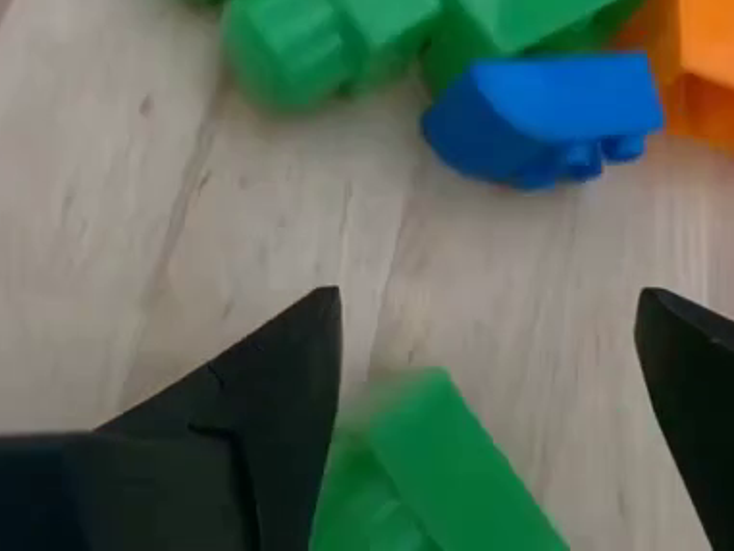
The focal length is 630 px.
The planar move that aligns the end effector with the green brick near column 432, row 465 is 0 inches left and 1 inch down.
